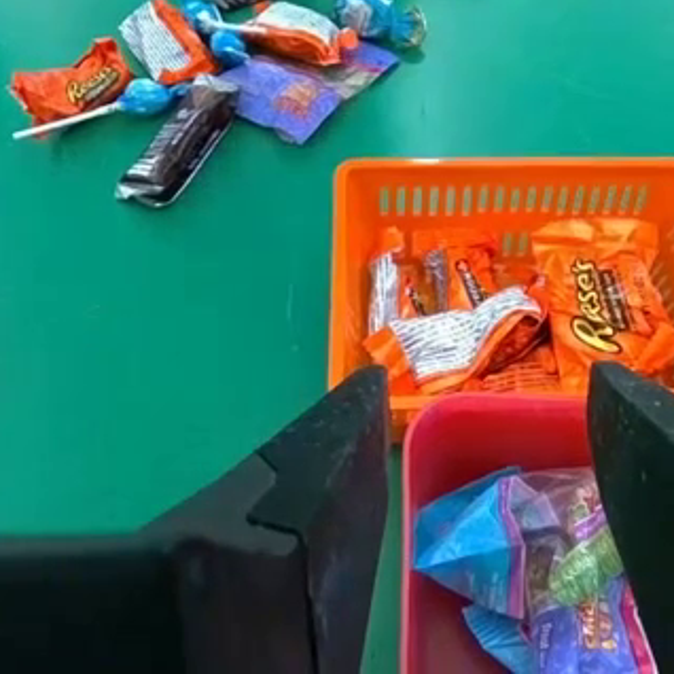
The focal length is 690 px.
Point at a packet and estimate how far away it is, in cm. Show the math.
Pixel: (594, 251)
Edge pixels: (549, 311), (653, 288)
Apparent size = √((653 - 549)² + (311 - 288)²) = 107 px
Physical size ≈ 4.1 cm
Depth = focal length · physical size / apparent size = 690 · 4.1 / 107 = 26.4 cm
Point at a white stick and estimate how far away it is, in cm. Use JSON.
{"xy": [109, 109], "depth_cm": 36.5}
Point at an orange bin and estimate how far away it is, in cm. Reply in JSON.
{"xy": [499, 196], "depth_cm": 29.4}
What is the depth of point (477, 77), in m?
0.411
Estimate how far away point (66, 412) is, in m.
0.274
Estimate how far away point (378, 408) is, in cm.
9.0
